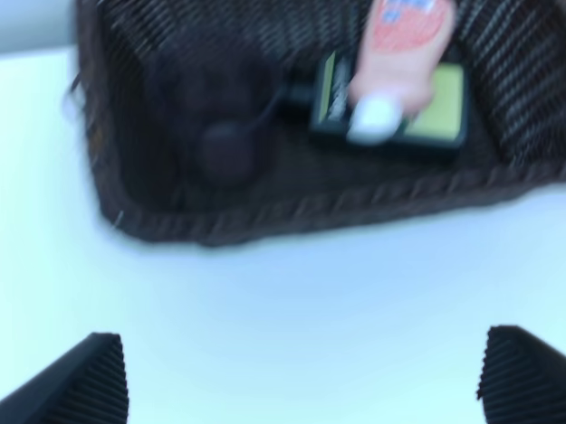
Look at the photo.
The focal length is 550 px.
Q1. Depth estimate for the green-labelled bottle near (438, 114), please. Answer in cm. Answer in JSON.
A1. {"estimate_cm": 37.9}

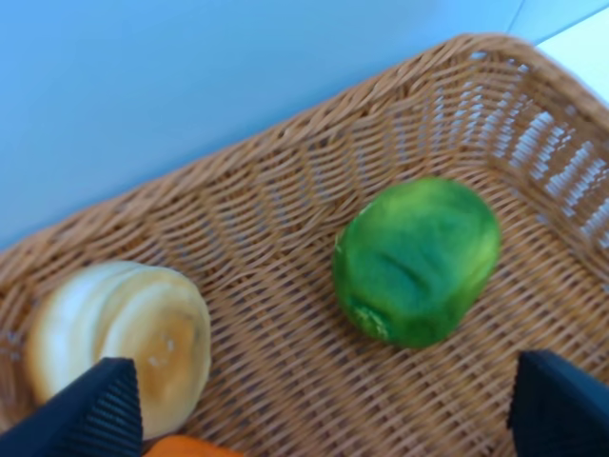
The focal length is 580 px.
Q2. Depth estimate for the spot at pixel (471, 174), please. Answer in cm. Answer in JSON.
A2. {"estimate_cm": 36.1}

